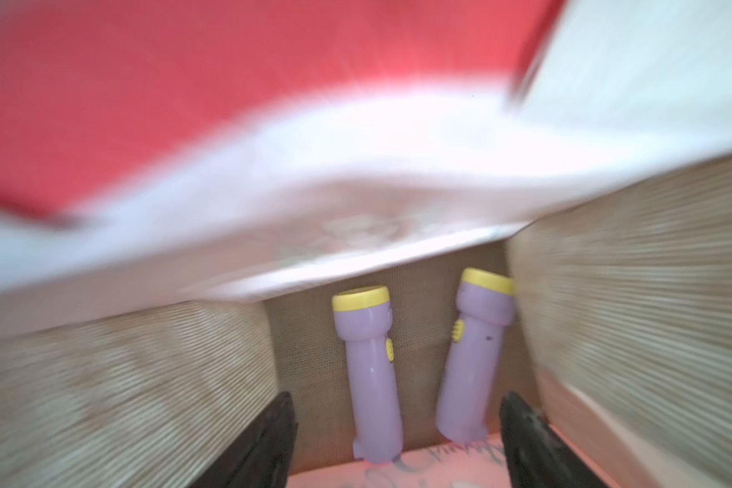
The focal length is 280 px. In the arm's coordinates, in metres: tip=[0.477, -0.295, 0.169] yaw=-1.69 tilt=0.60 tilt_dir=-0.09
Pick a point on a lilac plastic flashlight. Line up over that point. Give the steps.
Lilac plastic flashlight: pixel (485, 301)
Where the gripper would land: (399, 327)
Offset right in the picture ≈ 0.067 m
Offset up in the picture ≈ 0.023 m
Picture right, in the arm's axes = (cos(yaw), sin(yaw)) = (cos(-1.69), sin(-1.69)) = (-0.119, -0.993)
Picture up, in the arm's axes = (-sin(yaw), cos(yaw)) = (0.993, -0.119)
Move = offset right × picture right + offset up × picture up = 0.067 × (-0.119, -0.993) + 0.023 × (0.993, -0.119) = (0.015, -0.069) m
New position = tip + move = (0.477, -0.295) + (0.015, -0.069) = (0.492, -0.364) m
Length of the move = √(0.015² + (-0.069)²) = 0.071 m
Already lined up (within 0.02 m)? 0.071 ≥ 0.02, so no
